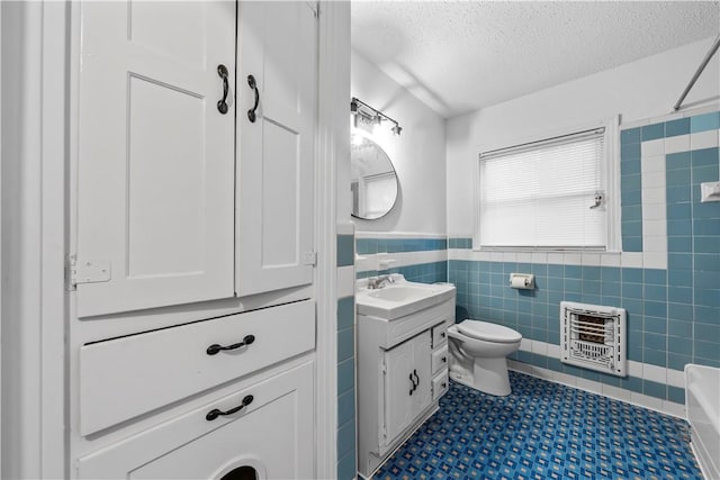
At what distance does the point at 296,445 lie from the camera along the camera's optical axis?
0.93 m

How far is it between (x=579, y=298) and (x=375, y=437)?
1.88m

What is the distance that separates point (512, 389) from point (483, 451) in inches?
32.0

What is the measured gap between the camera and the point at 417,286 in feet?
6.86

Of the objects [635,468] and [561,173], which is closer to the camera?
[635,468]

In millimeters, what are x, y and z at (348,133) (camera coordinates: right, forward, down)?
(-45, 1108, -411)

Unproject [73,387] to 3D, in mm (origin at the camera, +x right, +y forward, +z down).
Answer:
(-532, 536, 274)

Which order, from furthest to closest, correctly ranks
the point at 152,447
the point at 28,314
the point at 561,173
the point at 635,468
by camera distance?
the point at 561,173
the point at 635,468
the point at 152,447
the point at 28,314

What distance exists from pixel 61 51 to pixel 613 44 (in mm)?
2744

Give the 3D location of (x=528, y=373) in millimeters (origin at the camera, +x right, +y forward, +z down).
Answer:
(1435, 2459, 1142)

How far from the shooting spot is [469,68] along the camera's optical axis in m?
2.14

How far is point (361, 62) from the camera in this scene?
6.62 feet

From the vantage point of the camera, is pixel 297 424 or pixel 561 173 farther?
pixel 561 173

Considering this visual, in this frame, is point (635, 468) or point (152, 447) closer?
point (152, 447)

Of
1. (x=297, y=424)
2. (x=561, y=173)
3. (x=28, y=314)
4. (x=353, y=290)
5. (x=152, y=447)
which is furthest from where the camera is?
(x=561, y=173)

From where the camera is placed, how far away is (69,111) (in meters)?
0.52

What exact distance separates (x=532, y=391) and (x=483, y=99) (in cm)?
244

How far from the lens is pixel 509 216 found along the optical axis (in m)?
2.60

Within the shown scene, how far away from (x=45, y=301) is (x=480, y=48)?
95.3 inches

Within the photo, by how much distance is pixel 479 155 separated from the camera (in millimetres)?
2734

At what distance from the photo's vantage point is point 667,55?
1948 mm

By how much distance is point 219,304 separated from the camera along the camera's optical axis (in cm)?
75

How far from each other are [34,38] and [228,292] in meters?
0.58
